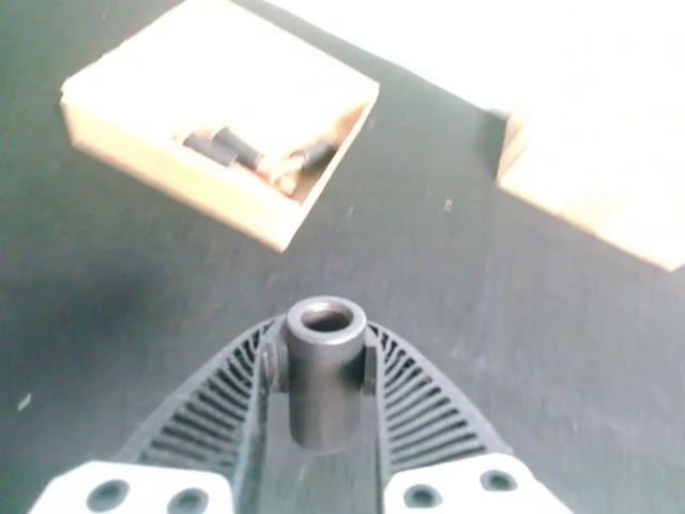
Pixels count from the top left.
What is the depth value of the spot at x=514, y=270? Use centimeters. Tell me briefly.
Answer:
Maybe 40.1 cm.
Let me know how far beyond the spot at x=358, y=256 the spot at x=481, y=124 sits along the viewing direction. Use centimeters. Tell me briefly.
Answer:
15.9 cm behind.
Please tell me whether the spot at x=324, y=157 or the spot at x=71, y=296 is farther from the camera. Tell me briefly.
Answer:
the spot at x=324, y=157
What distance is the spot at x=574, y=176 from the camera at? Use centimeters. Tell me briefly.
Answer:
I'd estimate 44.1 cm.
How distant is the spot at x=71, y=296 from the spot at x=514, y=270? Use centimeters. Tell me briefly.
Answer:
It comes to 32.1 cm.
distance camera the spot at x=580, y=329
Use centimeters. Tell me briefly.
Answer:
38.7 cm.
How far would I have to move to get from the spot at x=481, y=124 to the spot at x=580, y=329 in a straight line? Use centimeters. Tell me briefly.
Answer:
I'd say 23.6 cm.
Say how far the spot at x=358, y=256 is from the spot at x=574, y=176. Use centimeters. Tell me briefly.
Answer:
Estimated: 22.8 cm.
